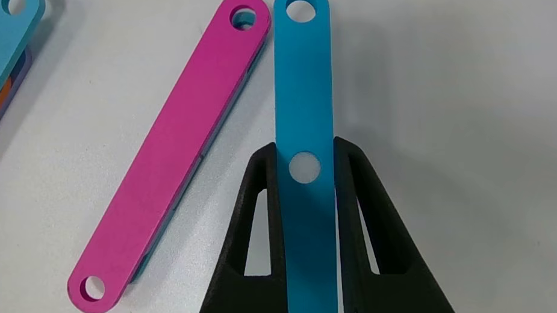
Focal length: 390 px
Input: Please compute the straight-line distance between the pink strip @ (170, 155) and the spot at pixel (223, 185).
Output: That's roughly 1 in.
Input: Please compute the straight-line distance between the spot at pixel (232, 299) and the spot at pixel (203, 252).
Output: That's roughly 3 in.
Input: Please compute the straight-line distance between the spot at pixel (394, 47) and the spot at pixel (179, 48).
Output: That's roughly 3 in.
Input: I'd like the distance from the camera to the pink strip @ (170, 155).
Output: 6 in.
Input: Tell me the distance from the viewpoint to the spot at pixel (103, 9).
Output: The spot at pixel (103, 9) sits about 6 in away.
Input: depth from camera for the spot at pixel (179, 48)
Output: About 6 in from the camera.
